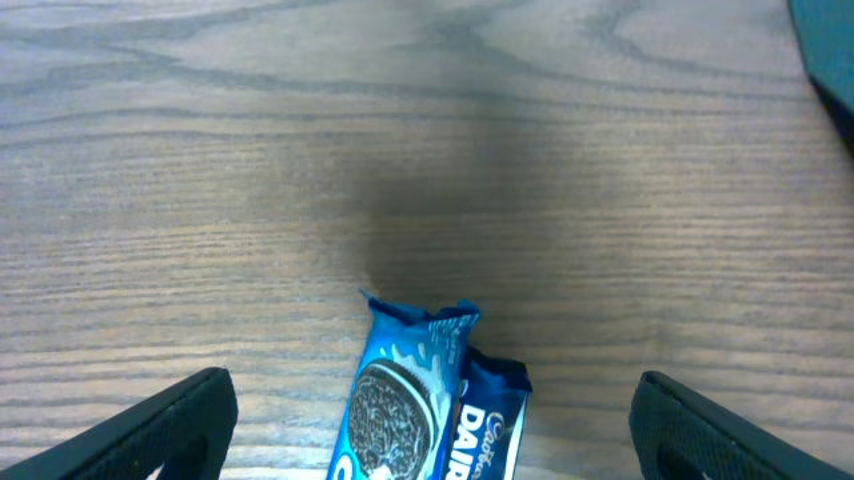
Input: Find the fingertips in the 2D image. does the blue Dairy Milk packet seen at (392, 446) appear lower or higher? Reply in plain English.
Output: The blue Dairy Milk packet seen at (392, 446) is lower in the 2D image.
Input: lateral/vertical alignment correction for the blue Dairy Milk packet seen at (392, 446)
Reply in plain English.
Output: Before approaching the blue Dairy Milk packet seen at (392, 446), the arm must first move 1.4 cm left and 7.2 cm down.
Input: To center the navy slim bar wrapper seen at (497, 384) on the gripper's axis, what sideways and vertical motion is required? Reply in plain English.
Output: To center the navy slim bar wrapper seen at (497, 384) on the tool axis, the gripper moves 3.0 cm right and 6.8 cm down.
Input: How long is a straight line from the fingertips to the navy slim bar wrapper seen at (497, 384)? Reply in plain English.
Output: From the fingertips, the distance to the navy slim bar wrapper seen at (497, 384) comes to 10.3 cm.
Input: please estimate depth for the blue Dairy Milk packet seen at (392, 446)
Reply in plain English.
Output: Seen from the camera, the blue Dairy Milk packet seen at (392, 446) lies at a depth of 16.6 cm.
